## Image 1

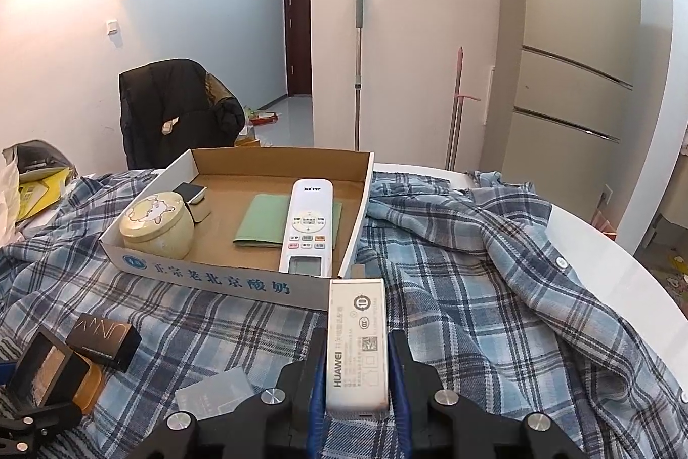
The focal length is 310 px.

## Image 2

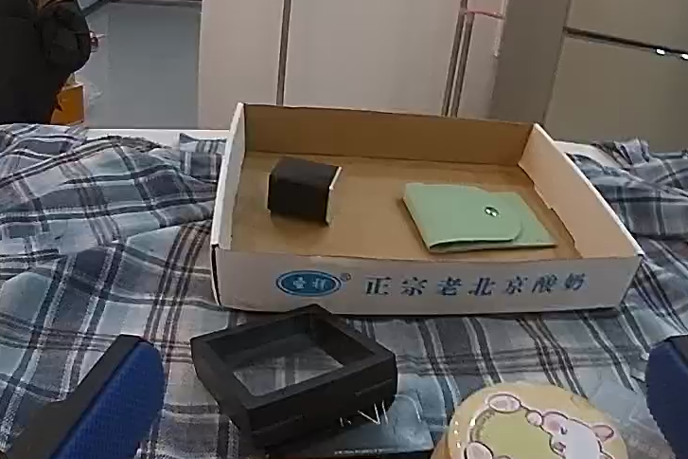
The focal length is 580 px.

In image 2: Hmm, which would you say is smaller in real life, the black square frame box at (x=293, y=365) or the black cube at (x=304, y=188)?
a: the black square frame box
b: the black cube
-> b
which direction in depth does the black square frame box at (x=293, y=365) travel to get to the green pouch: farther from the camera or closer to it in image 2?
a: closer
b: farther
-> b
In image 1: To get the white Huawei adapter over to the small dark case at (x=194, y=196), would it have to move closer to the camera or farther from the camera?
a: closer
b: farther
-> b
